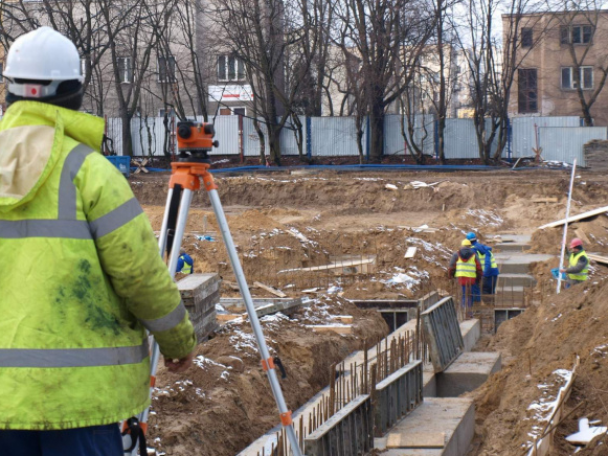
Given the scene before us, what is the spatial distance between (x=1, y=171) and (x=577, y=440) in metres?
3.85

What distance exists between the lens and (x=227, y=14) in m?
35.9

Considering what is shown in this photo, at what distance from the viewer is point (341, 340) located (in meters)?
10.2

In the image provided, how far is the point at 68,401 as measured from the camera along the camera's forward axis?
2206 mm

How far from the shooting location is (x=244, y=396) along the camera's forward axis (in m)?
7.55

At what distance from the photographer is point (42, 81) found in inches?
93.2

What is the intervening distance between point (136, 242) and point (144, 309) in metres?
0.19

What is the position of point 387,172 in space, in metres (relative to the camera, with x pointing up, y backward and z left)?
(1.96, -30.04, -2.93)

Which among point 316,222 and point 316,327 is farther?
point 316,222

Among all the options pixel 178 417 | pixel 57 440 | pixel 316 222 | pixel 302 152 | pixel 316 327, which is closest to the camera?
pixel 57 440

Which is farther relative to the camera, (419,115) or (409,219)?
(419,115)

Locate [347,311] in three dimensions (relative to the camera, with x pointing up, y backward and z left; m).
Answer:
(-1.15, -11.89, -0.61)

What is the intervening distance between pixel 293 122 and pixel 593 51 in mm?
18590

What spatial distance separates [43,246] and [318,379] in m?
7.06

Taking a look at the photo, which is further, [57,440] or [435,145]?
[435,145]

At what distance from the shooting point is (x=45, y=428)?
219cm

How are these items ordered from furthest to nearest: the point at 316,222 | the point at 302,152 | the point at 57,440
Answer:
the point at 302,152
the point at 316,222
the point at 57,440

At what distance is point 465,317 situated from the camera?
44.2 feet

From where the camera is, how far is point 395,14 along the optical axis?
104 feet

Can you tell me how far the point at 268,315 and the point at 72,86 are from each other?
26.1 feet

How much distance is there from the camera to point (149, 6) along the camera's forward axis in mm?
36181

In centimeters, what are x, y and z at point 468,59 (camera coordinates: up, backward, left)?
(680, -3449, -661)

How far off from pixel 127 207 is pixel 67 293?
0.90ft
